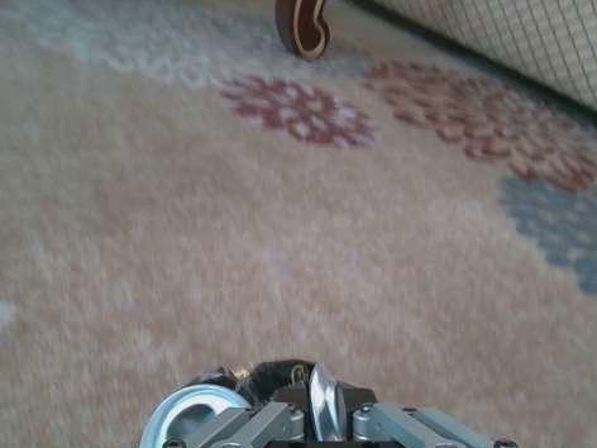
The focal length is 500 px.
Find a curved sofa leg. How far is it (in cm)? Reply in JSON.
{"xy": [305, 15], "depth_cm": 78.0}
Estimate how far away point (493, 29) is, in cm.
100.9
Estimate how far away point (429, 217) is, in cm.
48.8
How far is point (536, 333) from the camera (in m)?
0.381
